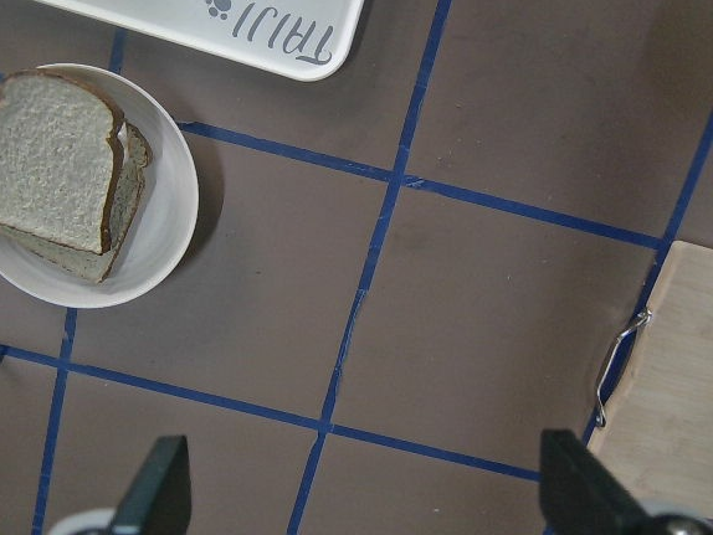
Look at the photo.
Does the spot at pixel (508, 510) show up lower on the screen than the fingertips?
Yes.
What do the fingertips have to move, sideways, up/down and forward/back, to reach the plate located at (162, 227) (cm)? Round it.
Left 14cm / up 3cm / forward 33cm.
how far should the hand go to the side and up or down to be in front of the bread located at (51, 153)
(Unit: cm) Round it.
Left 22cm / up 9cm.
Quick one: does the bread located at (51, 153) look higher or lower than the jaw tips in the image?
Higher.
